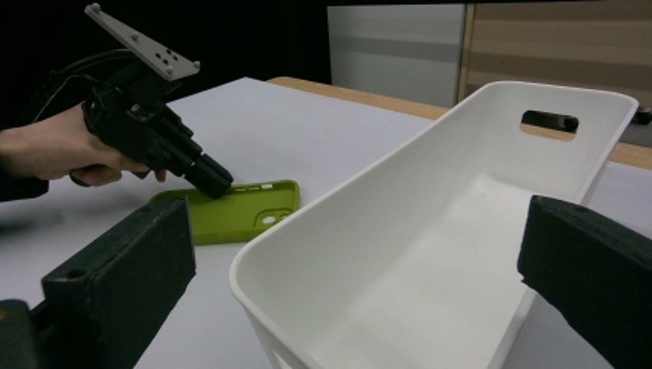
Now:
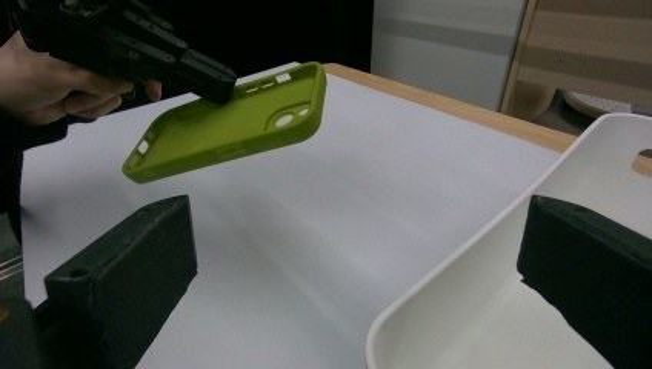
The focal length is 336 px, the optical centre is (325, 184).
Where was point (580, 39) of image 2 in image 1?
[516, 42]
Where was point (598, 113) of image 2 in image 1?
hidden
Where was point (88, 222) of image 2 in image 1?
[25, 232]
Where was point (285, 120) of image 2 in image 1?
moved
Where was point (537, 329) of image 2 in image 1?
[442, 274]
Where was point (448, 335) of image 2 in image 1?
[355, 283]
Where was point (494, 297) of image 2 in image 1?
[406, 252]
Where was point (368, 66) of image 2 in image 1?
[328, 83]
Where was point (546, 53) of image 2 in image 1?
[489, 57]
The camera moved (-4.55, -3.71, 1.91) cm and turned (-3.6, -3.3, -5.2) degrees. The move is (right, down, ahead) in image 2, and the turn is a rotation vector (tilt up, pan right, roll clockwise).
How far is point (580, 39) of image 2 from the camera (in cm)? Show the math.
Same point in image 1: (516, 42)
Lens distortion: small
Corrected for the turn = (516, 42) rotated by (3.6, 3.3, 5.2) degrees = (563, 31)
Shift in x = 563 − 580 = -17 px
Pixels from centre = 563 − 325 = 238 px
Depth = (focal length × move right − pixels from centre × move ahead) / shift = (336 × (-4.55) − 238 × 1.91) / (-17) = (-1528.8 − 454.58) / (-17) = -1983.38 / (-17) = 116.7 cm
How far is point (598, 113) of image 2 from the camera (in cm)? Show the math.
Same point in image 1: hidden, so can't triangulate
Estimated depth ≈ 160.4 cm
